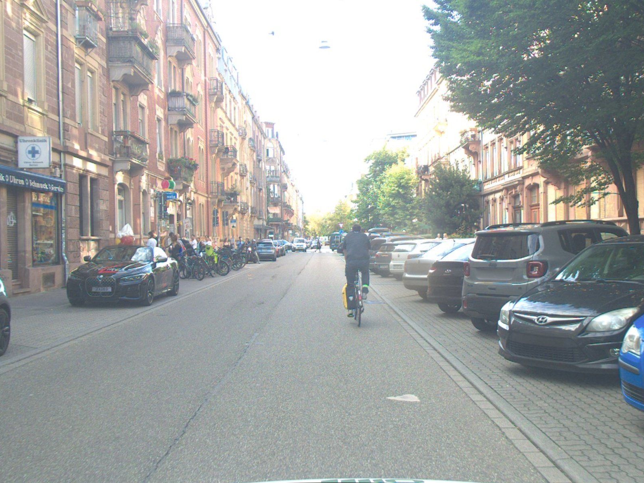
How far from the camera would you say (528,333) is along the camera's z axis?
6995 mm

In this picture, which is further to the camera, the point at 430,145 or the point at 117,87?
the point at 430,145

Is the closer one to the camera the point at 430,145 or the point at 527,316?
the point at 527,316

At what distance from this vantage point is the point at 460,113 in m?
17.1

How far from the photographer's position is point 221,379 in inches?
286

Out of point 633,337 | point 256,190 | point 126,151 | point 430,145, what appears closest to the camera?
point 633,337

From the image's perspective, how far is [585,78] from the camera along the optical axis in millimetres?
12709

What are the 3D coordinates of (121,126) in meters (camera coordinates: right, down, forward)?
(-8.16, -4.45, 26.71)

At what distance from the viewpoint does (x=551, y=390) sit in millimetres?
6513

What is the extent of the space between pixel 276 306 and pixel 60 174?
897 centimetres

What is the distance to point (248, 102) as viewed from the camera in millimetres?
70388

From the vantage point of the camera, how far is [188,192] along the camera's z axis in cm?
3701

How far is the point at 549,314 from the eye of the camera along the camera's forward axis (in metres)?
6.89

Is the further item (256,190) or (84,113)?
(256,190)

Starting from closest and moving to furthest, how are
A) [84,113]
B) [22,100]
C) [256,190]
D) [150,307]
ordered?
[150,307], [22,100], [84,113], [256,190]

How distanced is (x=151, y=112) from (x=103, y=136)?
7.93 meters

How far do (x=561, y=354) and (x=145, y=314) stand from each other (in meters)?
9.46

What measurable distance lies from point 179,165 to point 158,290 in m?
19.8

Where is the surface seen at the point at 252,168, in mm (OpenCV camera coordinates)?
(-8037, -8073, 75972)

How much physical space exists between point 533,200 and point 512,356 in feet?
106

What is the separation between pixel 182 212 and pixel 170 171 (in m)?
3.69

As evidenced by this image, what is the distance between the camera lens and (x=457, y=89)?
1620 centimetres

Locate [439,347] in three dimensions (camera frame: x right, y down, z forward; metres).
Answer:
(1.71, 1.47, 9.45)
